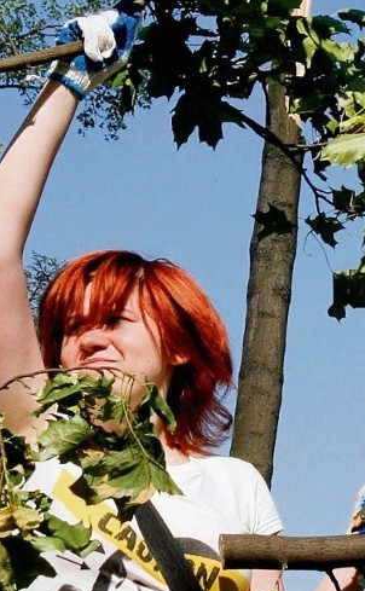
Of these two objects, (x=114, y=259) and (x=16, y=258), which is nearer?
(x=16, y=258)

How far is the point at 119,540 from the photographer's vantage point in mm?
2271

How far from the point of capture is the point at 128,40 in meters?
2.28

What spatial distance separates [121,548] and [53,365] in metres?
0.45

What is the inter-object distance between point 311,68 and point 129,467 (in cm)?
118

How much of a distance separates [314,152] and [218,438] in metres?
0.69

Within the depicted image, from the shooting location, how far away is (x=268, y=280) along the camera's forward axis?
439 cm

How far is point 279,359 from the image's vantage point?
13.7 feet

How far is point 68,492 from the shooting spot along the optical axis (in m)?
2.34

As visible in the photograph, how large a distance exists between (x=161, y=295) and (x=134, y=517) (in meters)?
0.60

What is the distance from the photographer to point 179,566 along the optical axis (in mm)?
2099

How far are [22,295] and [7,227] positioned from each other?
13cm

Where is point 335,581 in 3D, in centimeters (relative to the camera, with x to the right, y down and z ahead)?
(24, 46, 202)

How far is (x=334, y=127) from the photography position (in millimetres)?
2583

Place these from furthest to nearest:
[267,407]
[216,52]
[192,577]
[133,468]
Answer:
[267,407] > [216,52] > [192,577] > [133,468]

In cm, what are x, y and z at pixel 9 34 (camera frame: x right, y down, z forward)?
(-41, -62, 295)

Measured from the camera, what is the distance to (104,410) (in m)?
1.65

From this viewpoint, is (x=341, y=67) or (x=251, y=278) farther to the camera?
(x=251, y=278)

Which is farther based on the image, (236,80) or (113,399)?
(236,80)

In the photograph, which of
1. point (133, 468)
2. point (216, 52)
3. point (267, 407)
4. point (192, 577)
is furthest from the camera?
point (267, 407)

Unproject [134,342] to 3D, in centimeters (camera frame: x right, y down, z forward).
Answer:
(-10, 10, 260)

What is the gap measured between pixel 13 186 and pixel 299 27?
718 mm

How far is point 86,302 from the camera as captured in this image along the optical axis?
8.50 ft
